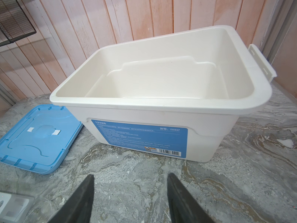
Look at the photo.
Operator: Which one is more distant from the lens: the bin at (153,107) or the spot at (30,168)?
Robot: The spot at (30,168) is deeper.
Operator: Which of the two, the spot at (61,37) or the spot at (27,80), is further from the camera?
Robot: The spot at (27,80).
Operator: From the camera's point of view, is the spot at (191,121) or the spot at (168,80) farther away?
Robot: My answer is the spot at (168,80).
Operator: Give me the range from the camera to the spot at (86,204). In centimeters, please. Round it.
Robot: It's 7cm away.
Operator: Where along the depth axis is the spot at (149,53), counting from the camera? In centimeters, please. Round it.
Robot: Close to 34cm.
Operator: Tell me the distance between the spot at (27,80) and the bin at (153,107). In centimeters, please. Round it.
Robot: roughly 76cm
